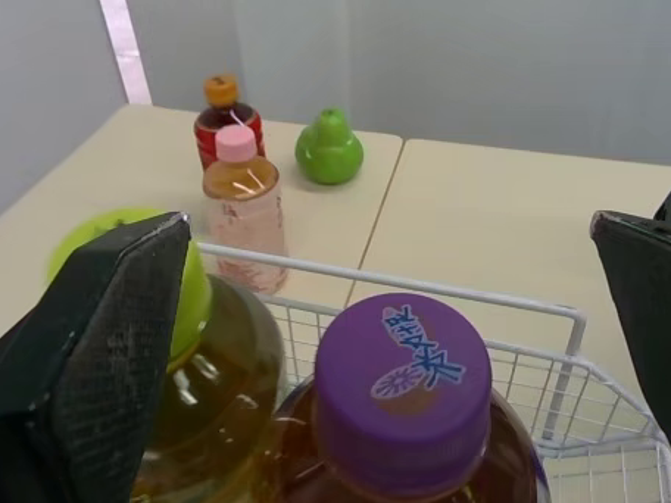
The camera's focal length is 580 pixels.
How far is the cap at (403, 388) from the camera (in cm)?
8.9
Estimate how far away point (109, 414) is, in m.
0.067
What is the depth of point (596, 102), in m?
0.883
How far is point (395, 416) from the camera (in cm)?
8.4
